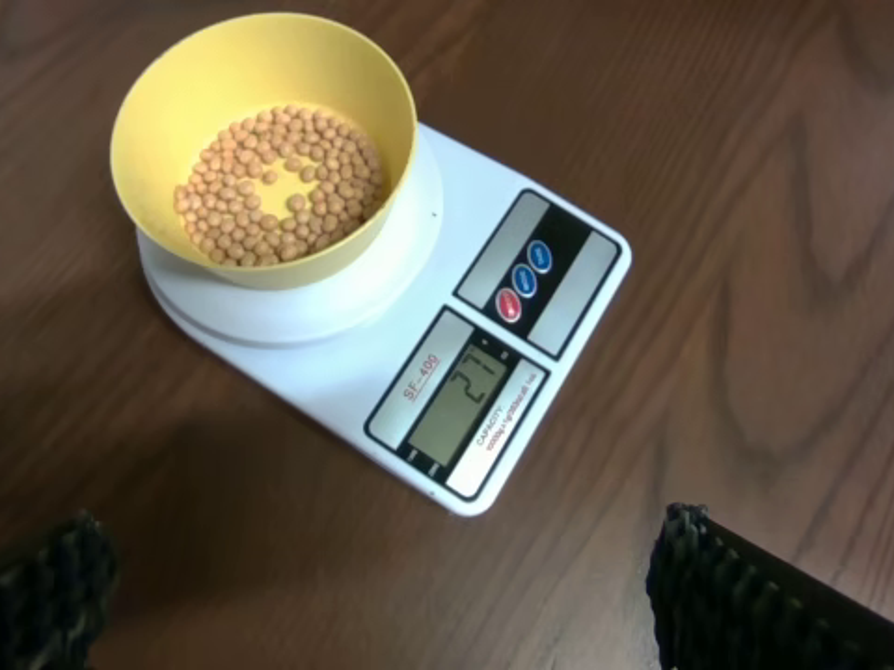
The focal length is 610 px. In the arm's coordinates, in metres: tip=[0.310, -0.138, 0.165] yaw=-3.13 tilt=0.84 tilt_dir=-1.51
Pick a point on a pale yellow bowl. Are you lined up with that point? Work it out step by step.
Pale yellow bowl: at (263, 62)
Where the gripper would land if it went straight down: (407, 569)
Offset right in the picture ≈ -0.061 m
Offset up in the picture ≈ 0.209 m
Picture right, in the arm's axes = (cos(yaw), sin(yaw)) = (cos(-3.13), sin(-3.13)) = (-1.000, -0.012)
Picture up, in the arm's axes = (-sin(yaw), cos(yaw)) = (0.012, -1.000)
Move = offset right · picture right + offset up · picture up = -0.061 · (-1.000, -0.012) + 0.209 · (0.012, -1.000) = (0.064, -0.208) m
Goal = tip + move = (0.310, -0.138) + (0.064, -0.208) = (0.374, -0.346) m
Length of the move = √(0.064² + (-0.208)²) = 0.218 m
Lined up (within 0.02 m)? 0.218 ≥ 0.02, so no
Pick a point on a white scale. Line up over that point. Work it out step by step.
White scale: at (416, 350)
Where the gripper would land if it went straight down: (407, 569)
Offset right in the picture ≈ 0.005 m
Offset up in the picture ≈ 0.089 m
Picture right, in the arm's axes = (cos(yaw), sin(yaw)) = (cos(-3.13), sin(-3.13)) = (-1.000, -0.012)
Picture up, in the arm's axes = (-sin(yaw), cos(yaw)) = (0.012, -1.000)
Move = offset right · picture right + offset up · picture up = 0.005 · (-1.000, -0.012) + 0.089 · (0.012, -1.000) = (-0.004, -0.089) m
Goal = tip + move = (0.310, -0.138) + (-0.004, -0.089) = (0.306, -0.227) m
Length of the move = √((-0.004)² + (-0.089)²) = 0.089 m
Lined up already (within 0.02 m)? 0.089 ≥ 0.02, so no
